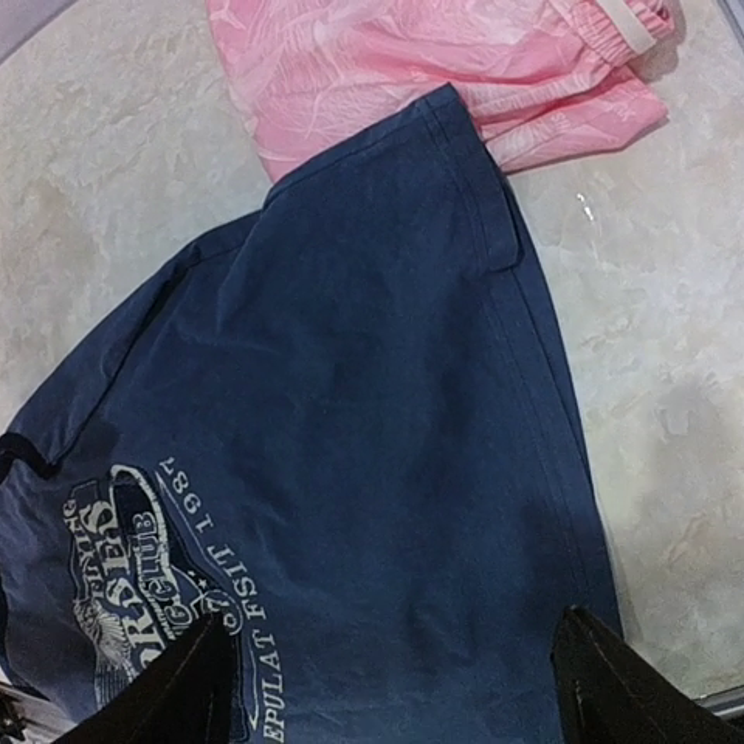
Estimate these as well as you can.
fingertips → the navy garment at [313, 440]: 0.23 m
